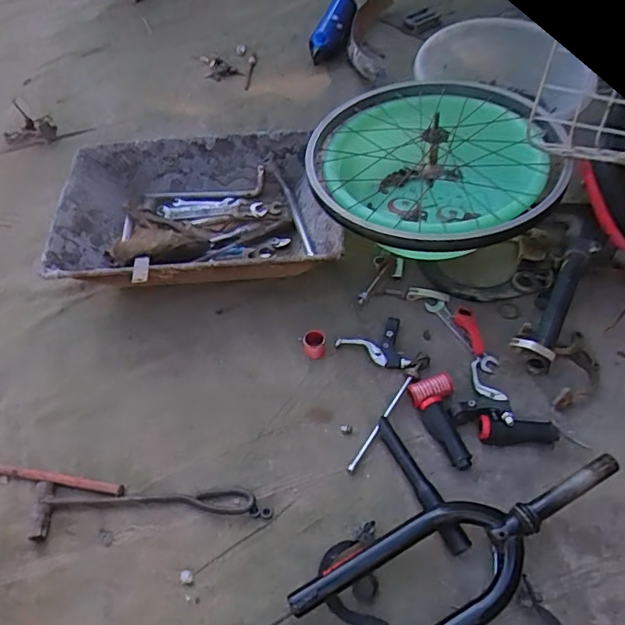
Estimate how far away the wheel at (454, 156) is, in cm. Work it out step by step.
Edge pixels: (304, 166), (573, 166)
Actual span ≈ 40.3 cm
Span in pixels = 573 - 304 = 269 px
Focal length ≈ 540 px
Depth = focal length × actual span / span in pixels = 540 × 40.3 / 269 = 80.9 cm
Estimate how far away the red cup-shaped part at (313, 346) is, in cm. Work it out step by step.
Edge pixels: (313, 329), (313, 359)
Actual span ≈ 4.7 cm
Span in pixels = 359 - 329 = 30 px
Depth = focal length × actual span / span in pixels = 540 × 4.7 / 30 = 84.6 cm
